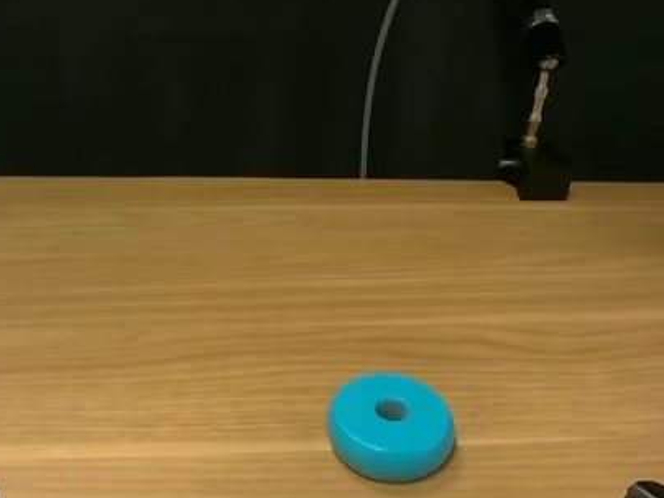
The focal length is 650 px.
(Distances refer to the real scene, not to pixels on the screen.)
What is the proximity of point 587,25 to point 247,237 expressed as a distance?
438mm

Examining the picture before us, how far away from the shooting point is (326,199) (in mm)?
581

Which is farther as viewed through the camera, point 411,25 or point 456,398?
point 411,25

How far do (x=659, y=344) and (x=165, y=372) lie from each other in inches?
11.96

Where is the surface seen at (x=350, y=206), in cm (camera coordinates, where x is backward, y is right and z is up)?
(-57.2, 1.6, 3.7)

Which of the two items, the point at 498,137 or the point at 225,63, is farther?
the point at 498,137

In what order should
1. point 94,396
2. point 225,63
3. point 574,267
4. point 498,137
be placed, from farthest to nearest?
point 498,137, point 225,63, point 574,267, point 94,396

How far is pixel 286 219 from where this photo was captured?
540mm

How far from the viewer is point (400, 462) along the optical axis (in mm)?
284

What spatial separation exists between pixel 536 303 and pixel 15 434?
0.331m

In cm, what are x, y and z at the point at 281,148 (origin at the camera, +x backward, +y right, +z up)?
(-67.1, -5.2, 10.2)

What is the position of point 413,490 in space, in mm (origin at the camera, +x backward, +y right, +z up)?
(-288, 37, -111)

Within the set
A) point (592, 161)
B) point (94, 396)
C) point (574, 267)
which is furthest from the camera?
point (592, 161)

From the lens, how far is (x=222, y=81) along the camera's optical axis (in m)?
0.637

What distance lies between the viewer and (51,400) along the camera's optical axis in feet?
1.065

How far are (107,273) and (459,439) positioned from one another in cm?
26.6

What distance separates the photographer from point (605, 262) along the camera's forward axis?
505mm

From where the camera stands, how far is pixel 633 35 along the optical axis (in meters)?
0.699

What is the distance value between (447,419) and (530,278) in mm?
201

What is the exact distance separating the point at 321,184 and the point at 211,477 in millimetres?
368

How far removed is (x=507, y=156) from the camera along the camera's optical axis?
63.9 cm

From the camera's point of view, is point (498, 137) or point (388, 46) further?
point (498, 137)

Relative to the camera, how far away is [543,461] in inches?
12.21
